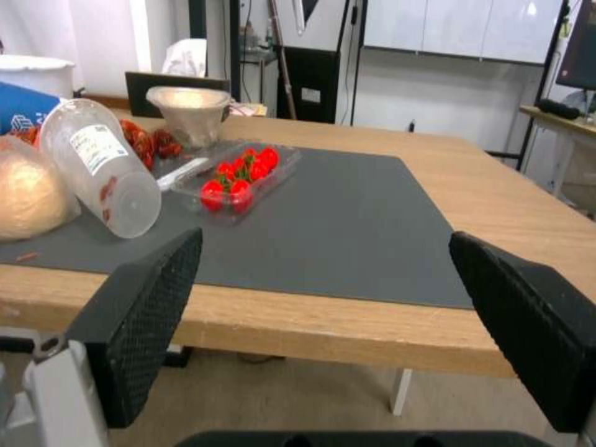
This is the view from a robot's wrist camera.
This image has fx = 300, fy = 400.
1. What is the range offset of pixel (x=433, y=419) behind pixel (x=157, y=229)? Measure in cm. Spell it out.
Seventy-one centimetres
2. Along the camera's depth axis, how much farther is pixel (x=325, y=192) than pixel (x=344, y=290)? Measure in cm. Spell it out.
Seventeen centimetres
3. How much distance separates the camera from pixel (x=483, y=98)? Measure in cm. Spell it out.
Two hundred seventy-one centimetres
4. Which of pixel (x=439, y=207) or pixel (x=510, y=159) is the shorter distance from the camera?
Pixel (x=439, y=207)
